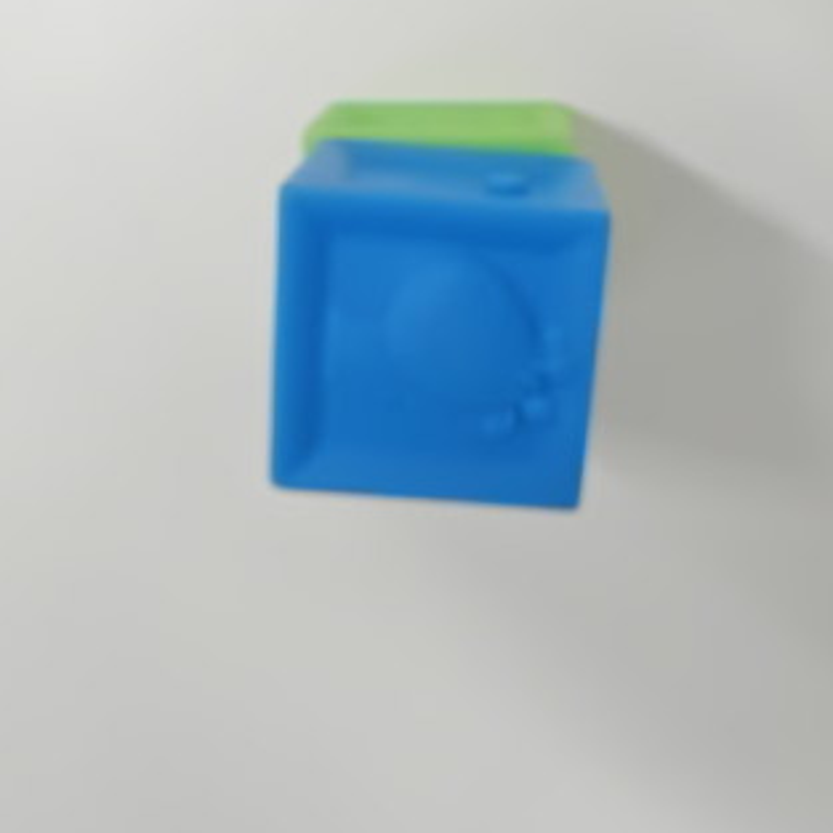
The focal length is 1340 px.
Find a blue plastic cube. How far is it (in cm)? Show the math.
Position in the image: (443, 270)
Endpoints: (277, 310), (596, 334)
Size in the image = √((596 − 277)² + (334 − 310)²) = 320 px
Physical size ≈ 5.3 cm
Distance from the camera = focal length × physical size / size in the image = 1340 × 5.3 / 320 = 22.2 cm
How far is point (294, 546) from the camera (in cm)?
34.4
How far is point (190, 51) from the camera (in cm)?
30.8
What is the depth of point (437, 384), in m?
0.225
